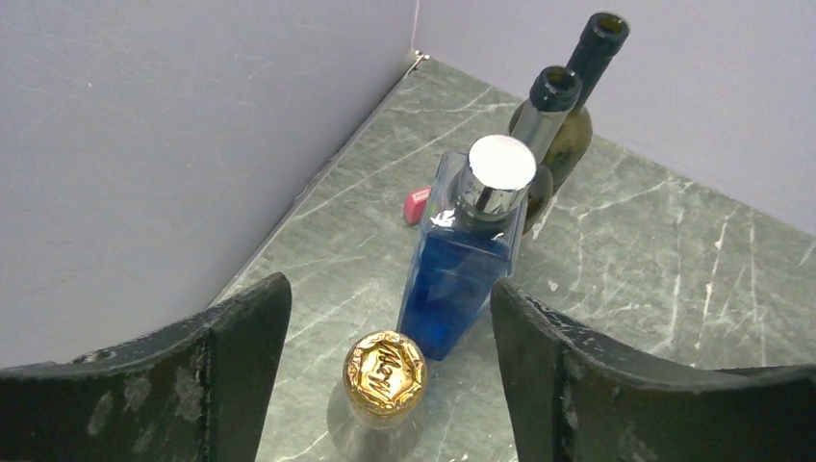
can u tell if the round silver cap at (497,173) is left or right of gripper From what I can see, right.
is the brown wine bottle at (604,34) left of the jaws no
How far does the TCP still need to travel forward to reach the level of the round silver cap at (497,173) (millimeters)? About 64 mm.
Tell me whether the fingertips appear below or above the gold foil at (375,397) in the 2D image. In the 2D image, the fingertips are above the gold foil at (375,397).
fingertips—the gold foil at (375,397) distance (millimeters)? Approximately 74 mm.
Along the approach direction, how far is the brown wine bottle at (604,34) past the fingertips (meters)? Approximately 0.203 m.
